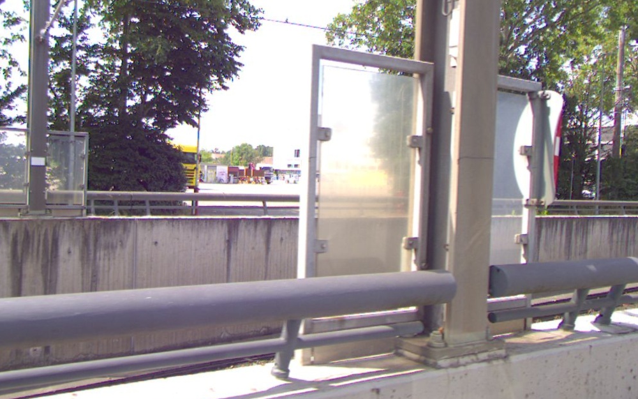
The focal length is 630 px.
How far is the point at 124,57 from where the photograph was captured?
2070cm

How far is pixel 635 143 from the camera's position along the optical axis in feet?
135

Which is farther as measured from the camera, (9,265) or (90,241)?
(90,241)

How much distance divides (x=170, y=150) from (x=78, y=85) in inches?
151

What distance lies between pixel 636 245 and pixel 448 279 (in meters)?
19.3

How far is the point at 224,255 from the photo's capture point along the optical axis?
36.5 ft

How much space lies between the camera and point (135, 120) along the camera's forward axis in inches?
832

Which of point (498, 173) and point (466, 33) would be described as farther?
point (498, 173)

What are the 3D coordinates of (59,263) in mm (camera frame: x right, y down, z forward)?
(-3983, 957, 9193)

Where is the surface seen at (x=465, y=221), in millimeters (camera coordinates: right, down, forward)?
(640, 96, 2928)

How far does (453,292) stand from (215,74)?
57.0ft

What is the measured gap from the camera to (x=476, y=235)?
2968 mm

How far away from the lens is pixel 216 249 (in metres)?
11.0

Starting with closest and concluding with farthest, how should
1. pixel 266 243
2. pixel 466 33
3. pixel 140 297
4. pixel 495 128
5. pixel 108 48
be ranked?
1. pixel 466 33
2. pixel 495 128
3. pixel 140 297
4. pixel 266 243
5. pixel 108 48

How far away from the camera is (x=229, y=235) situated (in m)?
11.1

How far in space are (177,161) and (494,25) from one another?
20.0m

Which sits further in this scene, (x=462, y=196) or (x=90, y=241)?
(x=90, y=241)

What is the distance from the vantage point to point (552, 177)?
3.34 metres

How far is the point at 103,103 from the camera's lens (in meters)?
21.5

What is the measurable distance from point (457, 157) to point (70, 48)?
1842 centimetres

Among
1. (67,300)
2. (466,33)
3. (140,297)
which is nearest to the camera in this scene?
(466,33)

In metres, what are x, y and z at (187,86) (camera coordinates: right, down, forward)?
(-4.61, -3.80, 21.52)

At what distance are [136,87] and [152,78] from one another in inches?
25.8
